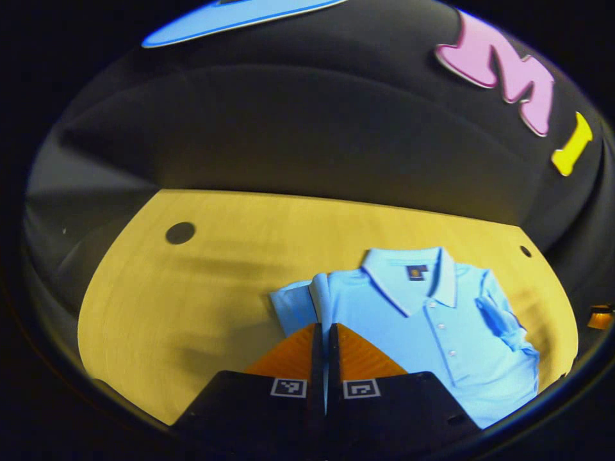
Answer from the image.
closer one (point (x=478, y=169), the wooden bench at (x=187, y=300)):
the wooden bench at (x=187, y=300)
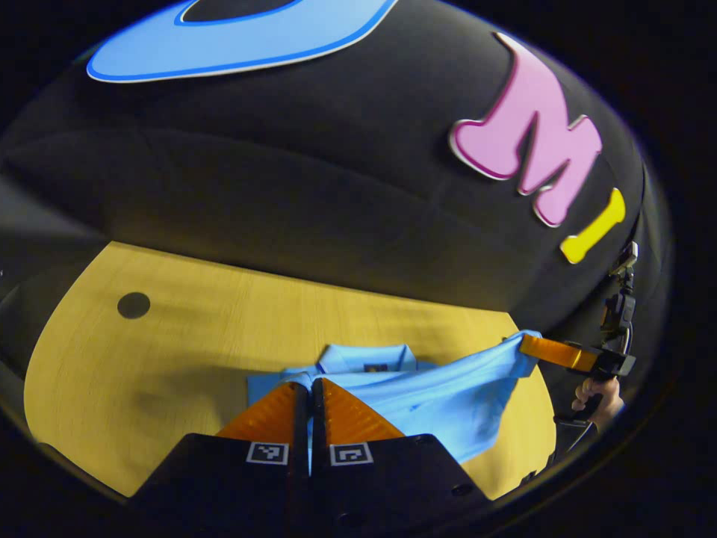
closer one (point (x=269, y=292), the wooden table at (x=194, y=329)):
the wooden table at (x=194, y=329)
